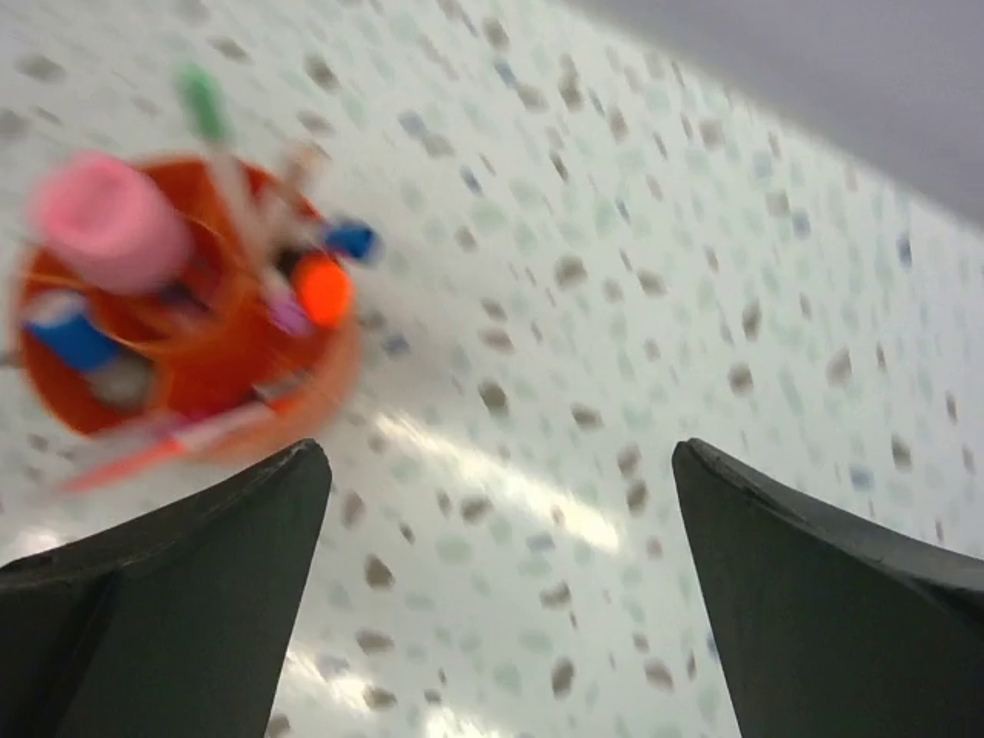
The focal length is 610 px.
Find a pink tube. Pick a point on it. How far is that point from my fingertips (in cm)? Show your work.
Where the fingertips would meet: pixel (498, 451), depth: about 14.9 cm
Pink tube: pixel (103, 219), depth: about 20.9 cm
Forward = object depth - fingertip depth = 20.9 - 14.9 = 6.0 cm
Right of the fingertips: about -13.9 cm
Down from the fingertips: about -7.4 cm
Total distance = sqrt(forward^2 + right^2 + down^2) = sqrt(6.0^2 + (-13.9)^2 + (-7.4)^2) = 16.9 cm
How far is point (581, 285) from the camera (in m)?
0.416
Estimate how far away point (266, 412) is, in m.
0.292
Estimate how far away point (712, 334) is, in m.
0.426
